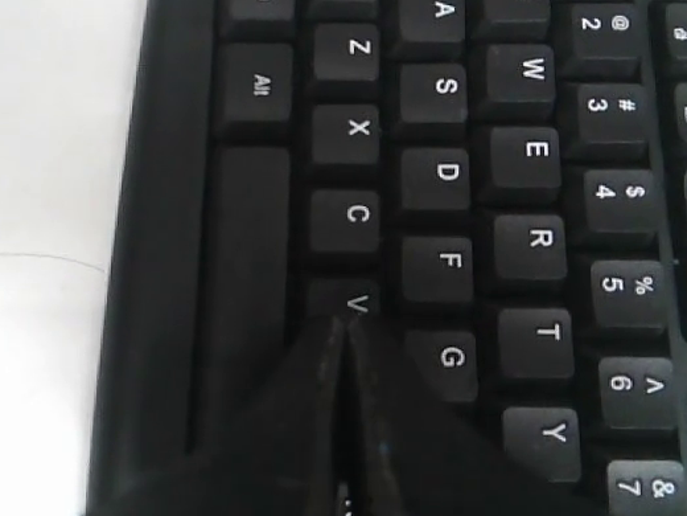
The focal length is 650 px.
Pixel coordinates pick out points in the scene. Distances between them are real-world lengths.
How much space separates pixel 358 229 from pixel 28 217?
78mm

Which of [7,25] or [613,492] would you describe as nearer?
[613,492]

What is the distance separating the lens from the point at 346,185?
13.4 centimetres

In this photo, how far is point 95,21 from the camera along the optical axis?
157 mm

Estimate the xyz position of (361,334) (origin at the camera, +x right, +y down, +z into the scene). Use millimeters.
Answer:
(3, 12, 107)

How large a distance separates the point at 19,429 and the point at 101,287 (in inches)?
1.32

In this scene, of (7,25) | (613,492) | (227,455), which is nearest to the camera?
(227,455)

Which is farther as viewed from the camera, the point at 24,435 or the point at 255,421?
the point at 24,435

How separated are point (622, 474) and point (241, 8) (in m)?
0.12

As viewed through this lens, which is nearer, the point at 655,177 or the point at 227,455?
the point at 227,455

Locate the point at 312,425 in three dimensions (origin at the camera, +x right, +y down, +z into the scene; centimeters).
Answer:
(-0.4, 2.0, 8.0)

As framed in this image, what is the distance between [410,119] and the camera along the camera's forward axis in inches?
5.33

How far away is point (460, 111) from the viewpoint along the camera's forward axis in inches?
5.34

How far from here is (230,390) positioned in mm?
127

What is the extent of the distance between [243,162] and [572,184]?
0.223 ft

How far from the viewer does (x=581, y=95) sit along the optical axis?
136mm

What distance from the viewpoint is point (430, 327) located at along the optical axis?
0.13m

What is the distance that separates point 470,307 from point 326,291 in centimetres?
2.9

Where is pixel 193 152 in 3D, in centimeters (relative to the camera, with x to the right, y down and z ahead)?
(-3.2, -2.2, 13.7)

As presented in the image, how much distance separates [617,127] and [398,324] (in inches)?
2.42

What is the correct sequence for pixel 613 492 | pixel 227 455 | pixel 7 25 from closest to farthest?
pixel 227 455 < pixel 613 492 < pixel 7 25

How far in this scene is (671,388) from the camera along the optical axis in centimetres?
12.6

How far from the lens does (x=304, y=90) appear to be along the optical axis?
13.8 centimetres
